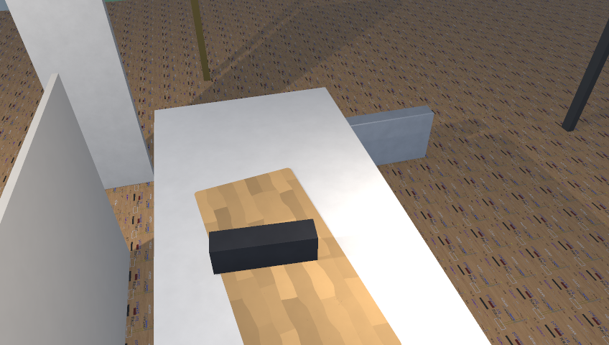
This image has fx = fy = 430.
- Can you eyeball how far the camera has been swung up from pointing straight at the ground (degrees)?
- 51 deg
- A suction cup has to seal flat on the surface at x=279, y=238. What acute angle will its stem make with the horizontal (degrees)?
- 90 deg
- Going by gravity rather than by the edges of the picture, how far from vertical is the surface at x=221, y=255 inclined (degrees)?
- 0 deg
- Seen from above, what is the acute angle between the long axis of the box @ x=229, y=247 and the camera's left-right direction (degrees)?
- 10 deg
